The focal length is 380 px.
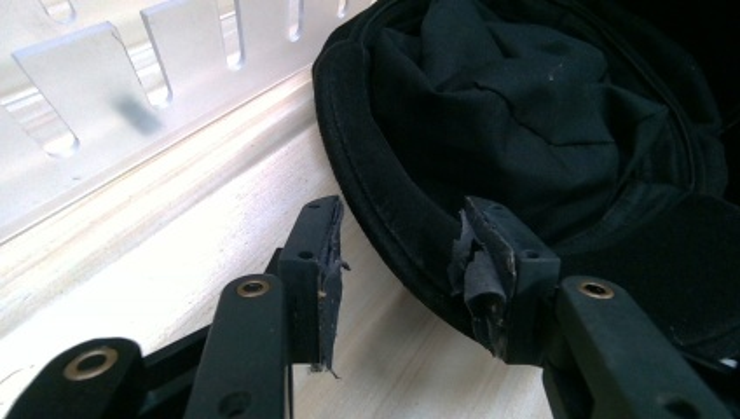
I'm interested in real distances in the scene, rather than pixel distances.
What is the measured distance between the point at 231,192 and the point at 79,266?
0.203 feet

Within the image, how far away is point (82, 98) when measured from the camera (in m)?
0.124

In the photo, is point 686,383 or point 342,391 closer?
point 686,383

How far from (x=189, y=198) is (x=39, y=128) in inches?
2.20

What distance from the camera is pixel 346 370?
0.140 meters

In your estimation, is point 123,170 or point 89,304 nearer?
point 89,304

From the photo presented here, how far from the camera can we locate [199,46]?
14.8 centimetres

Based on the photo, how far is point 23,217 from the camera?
0.134 m

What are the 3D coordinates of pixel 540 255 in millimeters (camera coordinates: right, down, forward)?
(35, 9, 76)

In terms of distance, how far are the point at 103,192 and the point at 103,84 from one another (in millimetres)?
50

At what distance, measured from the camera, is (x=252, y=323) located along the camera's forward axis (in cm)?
6.2

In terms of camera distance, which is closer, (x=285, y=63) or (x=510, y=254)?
(x=510, y=254)

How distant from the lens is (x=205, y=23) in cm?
14.3

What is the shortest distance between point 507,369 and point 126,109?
18.0cm

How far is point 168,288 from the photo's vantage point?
142mm

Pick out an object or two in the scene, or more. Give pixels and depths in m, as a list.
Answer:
- rack (86,96): 0.124 m

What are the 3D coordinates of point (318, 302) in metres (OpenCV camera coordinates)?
(-0.010, 0.018, 0.074)

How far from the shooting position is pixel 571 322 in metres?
0.065
